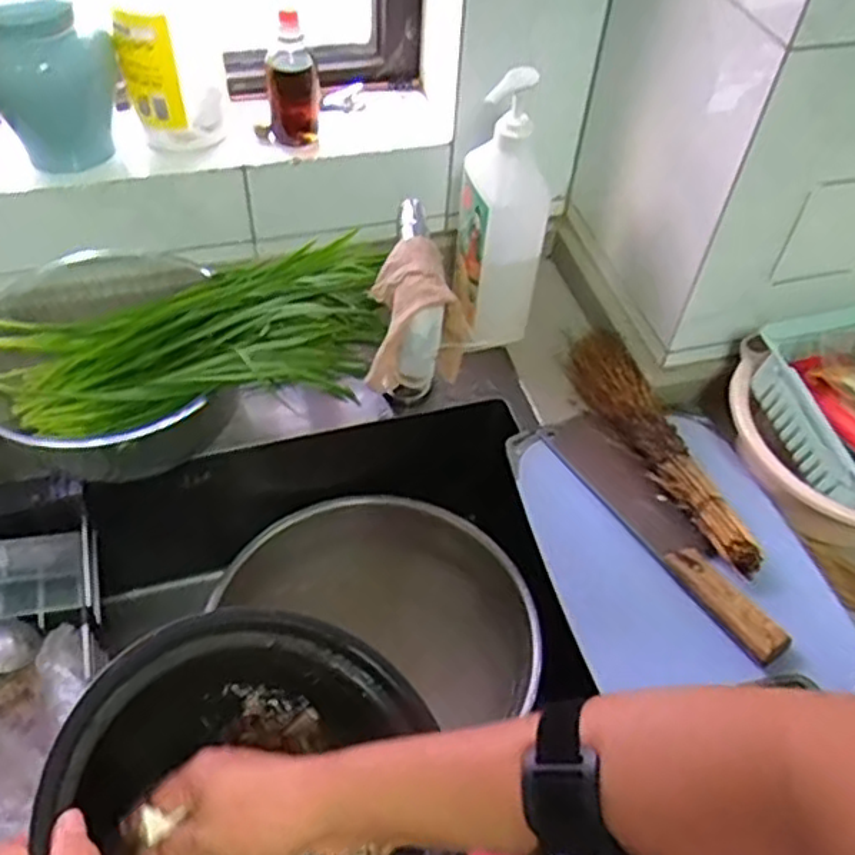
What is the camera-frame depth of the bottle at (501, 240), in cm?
79.2
